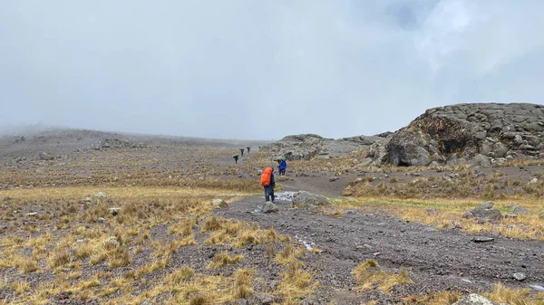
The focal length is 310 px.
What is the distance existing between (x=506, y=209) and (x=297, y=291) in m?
14.3

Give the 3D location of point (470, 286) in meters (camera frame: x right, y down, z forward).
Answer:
(3.91, 2.65, 6.08)

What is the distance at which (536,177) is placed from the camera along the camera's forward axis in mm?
21547

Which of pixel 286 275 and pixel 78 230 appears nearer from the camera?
pixel 286 275

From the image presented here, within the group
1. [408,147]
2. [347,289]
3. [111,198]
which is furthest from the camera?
[408,147]

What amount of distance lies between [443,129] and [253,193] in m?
24.6

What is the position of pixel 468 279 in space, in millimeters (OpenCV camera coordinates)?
(4205, 2719, 6609)

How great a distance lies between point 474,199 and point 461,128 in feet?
60.2

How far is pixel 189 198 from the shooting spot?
23.5 metres

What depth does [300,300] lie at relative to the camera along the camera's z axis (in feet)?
20.1

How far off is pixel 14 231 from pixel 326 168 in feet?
111

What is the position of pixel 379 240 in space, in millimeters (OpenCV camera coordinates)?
(3493, 2859, 10031)

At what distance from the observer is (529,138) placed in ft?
107

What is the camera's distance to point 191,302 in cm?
614

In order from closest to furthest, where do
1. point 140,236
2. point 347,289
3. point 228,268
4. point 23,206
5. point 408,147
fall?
point 347,289
point 228,268
point 140,236
point 23,206
point 408,147

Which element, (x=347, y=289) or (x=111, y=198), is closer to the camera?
(x=347, y=289)

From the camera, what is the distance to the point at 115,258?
30.0 ft

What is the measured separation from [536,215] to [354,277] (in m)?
11.0

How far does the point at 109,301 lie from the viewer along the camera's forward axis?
6.45 metres

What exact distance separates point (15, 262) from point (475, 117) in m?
42.2

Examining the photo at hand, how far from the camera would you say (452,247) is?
8914 mm

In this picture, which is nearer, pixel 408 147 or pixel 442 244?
pixel 442 244

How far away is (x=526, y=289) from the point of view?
5695 millimetres
